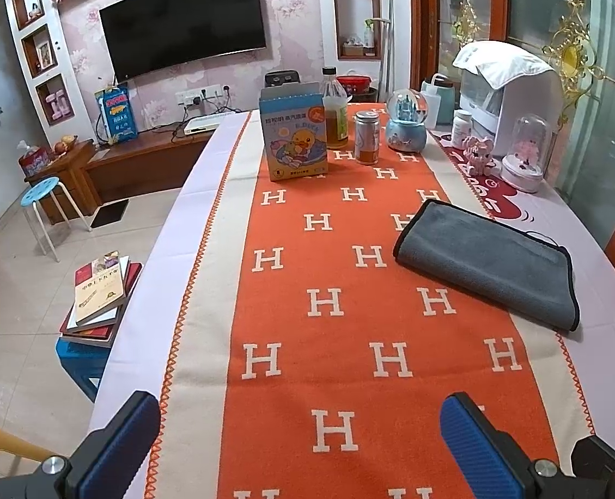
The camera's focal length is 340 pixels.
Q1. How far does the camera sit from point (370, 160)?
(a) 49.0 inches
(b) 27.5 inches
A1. (b)

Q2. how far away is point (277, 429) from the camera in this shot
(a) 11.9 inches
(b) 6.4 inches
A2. (a)

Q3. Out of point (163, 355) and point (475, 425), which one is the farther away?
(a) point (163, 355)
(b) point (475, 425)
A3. (a)

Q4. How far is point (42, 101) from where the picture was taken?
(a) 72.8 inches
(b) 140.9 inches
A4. (a)

